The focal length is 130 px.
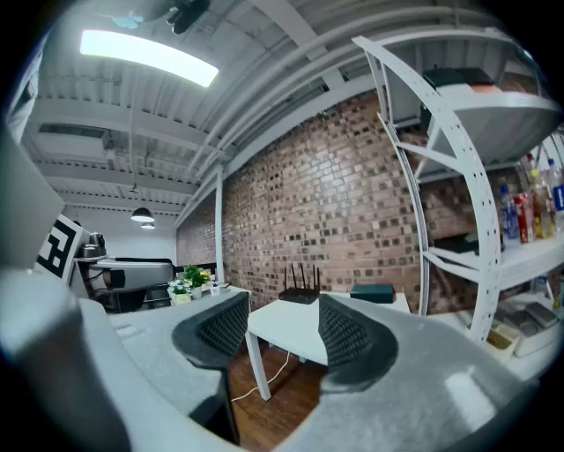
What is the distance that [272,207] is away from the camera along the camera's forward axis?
133.4 centimetres

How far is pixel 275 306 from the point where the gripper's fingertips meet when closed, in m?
0.802

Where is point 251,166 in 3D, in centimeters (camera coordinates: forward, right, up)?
(162.2, -41.1, 77.5)

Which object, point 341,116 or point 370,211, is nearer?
point 370,211

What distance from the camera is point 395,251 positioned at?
26.55 inches

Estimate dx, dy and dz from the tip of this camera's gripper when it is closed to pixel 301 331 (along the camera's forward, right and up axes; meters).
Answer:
(0.382, 0.087, -0.402)

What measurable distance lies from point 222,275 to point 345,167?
6.155 feet

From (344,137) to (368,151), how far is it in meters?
0.249

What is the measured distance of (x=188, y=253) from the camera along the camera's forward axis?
3.236m

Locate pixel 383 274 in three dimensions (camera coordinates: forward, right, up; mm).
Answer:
(702, 636, -308)

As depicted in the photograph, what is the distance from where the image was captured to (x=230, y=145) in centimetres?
197.8

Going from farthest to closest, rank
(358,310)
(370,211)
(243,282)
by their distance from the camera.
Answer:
1. (243,282)
2. (370,211)
3. (358,310)

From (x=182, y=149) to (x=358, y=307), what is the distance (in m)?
2.912

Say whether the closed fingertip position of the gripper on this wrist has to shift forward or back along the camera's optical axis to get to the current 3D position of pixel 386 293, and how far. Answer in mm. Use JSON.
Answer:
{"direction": "forward", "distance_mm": 458}

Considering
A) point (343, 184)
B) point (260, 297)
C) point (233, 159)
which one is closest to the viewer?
point (343, 184)

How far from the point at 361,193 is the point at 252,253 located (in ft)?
4.032

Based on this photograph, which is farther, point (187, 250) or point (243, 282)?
point (187, 250)

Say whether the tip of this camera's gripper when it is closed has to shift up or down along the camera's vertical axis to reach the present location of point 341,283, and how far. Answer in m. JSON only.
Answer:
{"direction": "down", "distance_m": 0.358}

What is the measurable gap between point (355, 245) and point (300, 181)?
707 mm

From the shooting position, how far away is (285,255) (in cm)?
119.6

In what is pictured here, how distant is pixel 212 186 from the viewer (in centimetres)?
229.4

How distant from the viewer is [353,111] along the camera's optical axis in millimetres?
854

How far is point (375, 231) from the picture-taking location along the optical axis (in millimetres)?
758

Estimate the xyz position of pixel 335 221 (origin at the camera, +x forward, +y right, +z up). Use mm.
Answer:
(936, 379, 37)

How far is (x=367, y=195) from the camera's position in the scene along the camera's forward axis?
80.7 centimetres

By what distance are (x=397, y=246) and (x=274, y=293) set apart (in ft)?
3.668

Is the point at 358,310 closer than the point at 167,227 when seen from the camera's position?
Yes
